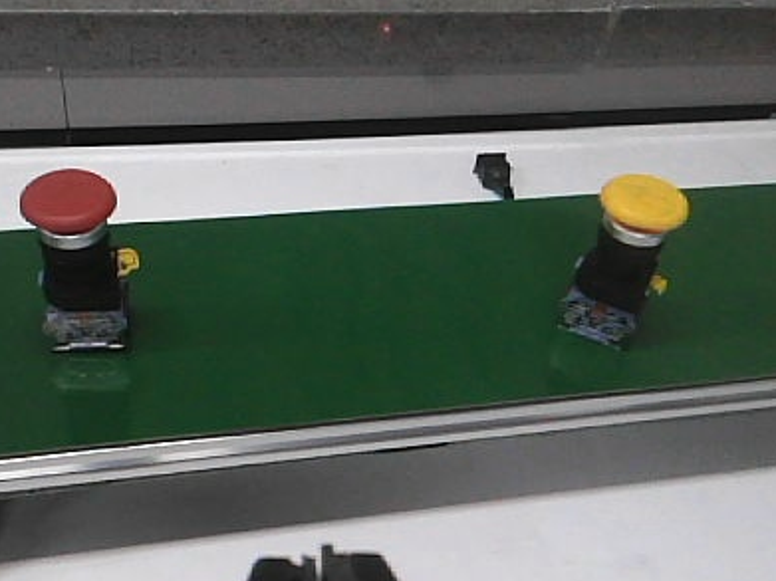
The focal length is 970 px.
For the red button, the width is 3.6 cm.
